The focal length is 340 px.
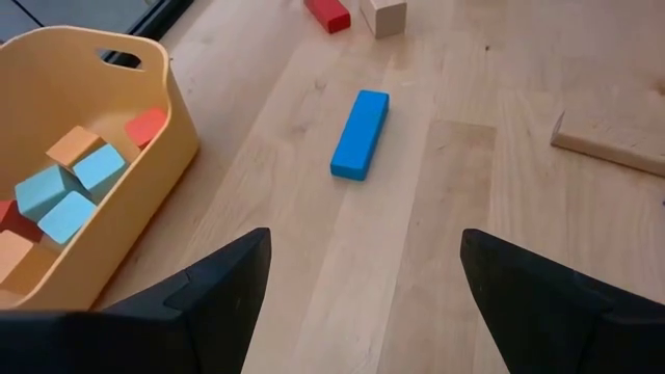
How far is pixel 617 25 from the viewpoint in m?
0.296

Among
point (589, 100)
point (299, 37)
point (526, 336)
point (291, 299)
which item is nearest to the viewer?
point (526, 336)

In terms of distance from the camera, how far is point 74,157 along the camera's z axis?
0.240 metres

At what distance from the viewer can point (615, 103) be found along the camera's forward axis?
25.2 cm

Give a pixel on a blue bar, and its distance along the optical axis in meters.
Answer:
[360, 132], 0.246 meters

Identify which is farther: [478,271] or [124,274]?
[124,274]

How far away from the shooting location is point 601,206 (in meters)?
0.211

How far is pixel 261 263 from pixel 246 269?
11 millimetres

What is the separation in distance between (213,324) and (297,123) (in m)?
0.225

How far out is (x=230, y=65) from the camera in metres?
0.327

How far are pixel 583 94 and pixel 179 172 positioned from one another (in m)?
0.316

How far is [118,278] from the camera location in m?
0.222

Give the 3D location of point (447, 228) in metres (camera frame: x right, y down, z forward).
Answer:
(0.072, 0.024, 0.216)

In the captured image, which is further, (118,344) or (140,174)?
(140,174)

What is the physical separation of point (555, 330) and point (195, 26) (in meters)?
0.418

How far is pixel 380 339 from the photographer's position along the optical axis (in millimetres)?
186

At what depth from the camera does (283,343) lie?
19.1 cm

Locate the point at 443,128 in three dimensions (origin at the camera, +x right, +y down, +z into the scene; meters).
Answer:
(0.083, -0.048, 0.258)
